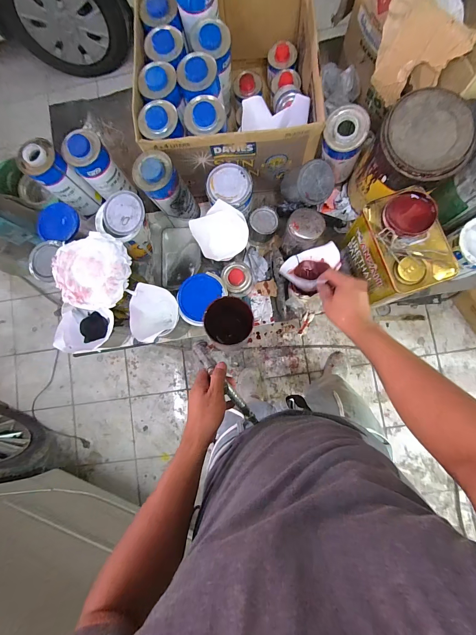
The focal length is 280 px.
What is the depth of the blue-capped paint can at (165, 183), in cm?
64.3
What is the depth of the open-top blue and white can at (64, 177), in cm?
67.4
